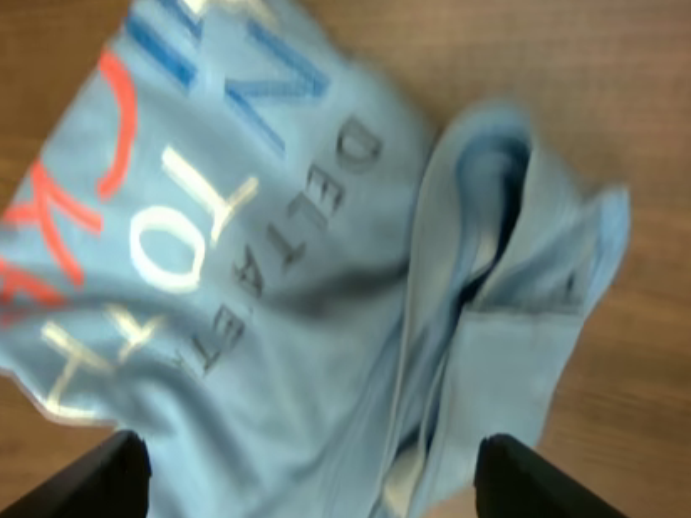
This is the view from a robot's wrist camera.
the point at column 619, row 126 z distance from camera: 205 millimeters
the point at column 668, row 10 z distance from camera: 195 millimeters
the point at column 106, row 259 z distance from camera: 205 millimeters
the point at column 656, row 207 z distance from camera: 210 millimeters
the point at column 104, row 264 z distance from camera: 206 millimeters
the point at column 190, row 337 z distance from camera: 205 millimeters
